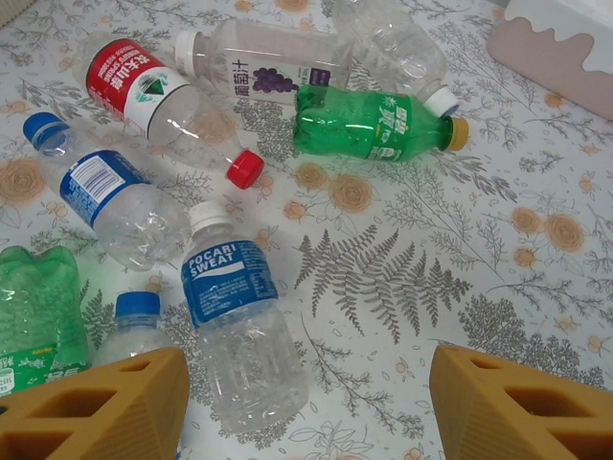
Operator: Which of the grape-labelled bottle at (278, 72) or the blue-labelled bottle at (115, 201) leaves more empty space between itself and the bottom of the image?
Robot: the grape-labelled bottle
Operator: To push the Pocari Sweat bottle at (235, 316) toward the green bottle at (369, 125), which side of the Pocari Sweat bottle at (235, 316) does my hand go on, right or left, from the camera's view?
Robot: left
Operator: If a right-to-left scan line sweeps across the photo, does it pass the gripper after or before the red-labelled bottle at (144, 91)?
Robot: before
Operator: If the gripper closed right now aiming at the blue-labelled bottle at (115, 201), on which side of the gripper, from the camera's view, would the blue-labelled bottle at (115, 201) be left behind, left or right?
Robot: left
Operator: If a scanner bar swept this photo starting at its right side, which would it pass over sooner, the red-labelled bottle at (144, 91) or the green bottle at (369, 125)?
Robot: the green bottle
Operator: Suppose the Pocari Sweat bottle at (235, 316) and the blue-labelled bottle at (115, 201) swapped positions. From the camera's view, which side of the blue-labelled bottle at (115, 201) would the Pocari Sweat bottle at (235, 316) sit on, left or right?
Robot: left
